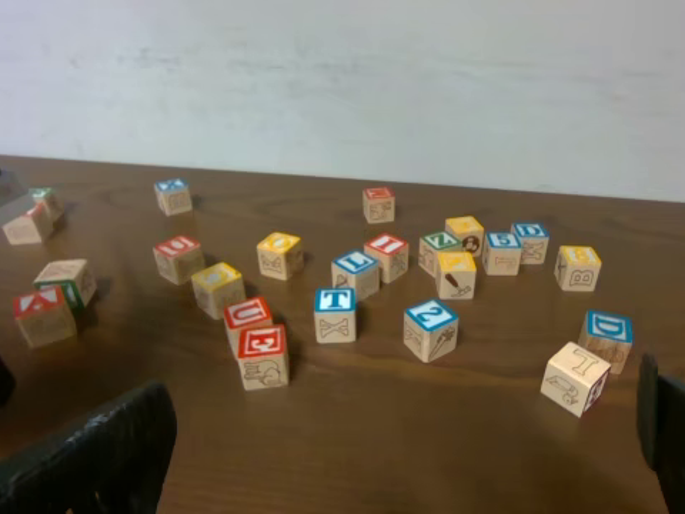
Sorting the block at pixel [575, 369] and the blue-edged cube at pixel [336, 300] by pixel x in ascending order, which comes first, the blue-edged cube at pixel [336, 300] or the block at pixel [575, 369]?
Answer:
the blue-edged cube
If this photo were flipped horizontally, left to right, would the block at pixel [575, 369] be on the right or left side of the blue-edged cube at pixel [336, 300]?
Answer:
left
